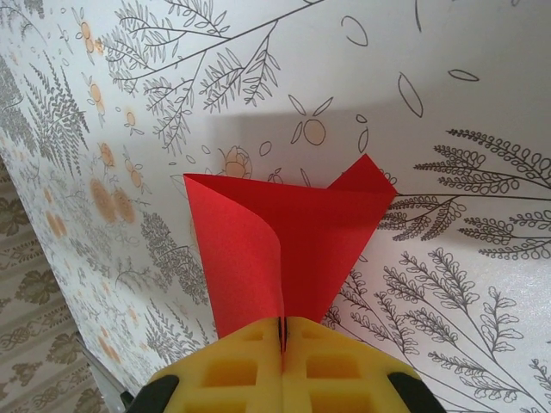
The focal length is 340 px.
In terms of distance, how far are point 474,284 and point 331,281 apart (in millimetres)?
45

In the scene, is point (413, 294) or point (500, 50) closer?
point (500, 50)

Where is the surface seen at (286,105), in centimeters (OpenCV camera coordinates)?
(0.3, -3.6, 12.1)

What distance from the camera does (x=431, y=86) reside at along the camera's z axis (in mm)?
88

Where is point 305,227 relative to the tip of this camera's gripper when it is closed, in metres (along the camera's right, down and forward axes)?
(0.008, -0.029, 0.018)

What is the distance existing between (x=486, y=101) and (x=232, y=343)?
3.27 inches

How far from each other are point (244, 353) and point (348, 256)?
58 millimetres

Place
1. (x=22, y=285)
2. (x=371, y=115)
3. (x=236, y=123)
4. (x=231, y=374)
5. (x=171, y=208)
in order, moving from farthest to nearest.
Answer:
(x=22, y=285), (x=171, y=208), (x=236, y=123), (x=371, y=115), (x=231, y=374)

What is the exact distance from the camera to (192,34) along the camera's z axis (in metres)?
0.140

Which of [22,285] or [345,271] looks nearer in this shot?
[345,271]

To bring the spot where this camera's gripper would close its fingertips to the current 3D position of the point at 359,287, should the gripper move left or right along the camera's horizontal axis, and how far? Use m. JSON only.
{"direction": "right", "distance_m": 0.030}

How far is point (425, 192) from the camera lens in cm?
9.9

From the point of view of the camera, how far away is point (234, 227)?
122 mm

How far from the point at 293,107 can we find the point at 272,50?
0.069ft

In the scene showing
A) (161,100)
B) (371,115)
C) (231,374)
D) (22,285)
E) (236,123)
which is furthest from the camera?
(22,285)

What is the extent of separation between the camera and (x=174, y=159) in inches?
7.26

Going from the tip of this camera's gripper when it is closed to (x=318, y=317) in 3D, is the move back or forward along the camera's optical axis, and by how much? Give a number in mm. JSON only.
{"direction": "forward", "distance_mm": 31}

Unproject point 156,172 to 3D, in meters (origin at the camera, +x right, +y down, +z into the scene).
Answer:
(-0.074, -0.020, 0.203)

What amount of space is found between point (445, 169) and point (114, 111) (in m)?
0.197

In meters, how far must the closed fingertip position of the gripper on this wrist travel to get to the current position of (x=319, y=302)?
0.032

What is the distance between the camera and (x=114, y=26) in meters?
0.176

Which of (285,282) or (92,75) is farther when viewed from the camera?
(92,75)

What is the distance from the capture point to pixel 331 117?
0.364 feet

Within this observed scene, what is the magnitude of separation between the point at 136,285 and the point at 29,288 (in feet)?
1.472

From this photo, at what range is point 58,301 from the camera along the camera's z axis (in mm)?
642

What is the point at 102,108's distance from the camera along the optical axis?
22.0 cm

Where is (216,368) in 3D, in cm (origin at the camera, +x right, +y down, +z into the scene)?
(-1.3, 3.4, 6.9)
